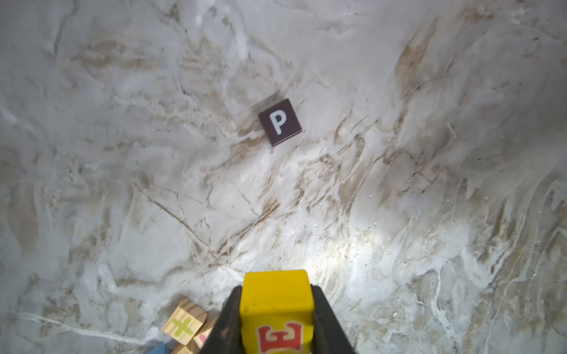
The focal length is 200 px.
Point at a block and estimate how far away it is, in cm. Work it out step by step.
Location: (276, 299)
Endpoints: (239, 312), (312, 312)
Size in the image = 312 − 239 = 73 px
Real size ≈ 2.8 cm
Depth = focal length × real size / size in the image = 200 × 2.8 / 73 = 7.7 cm
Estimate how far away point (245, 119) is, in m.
0.184
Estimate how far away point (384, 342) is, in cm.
21.9
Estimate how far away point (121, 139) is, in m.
0.183
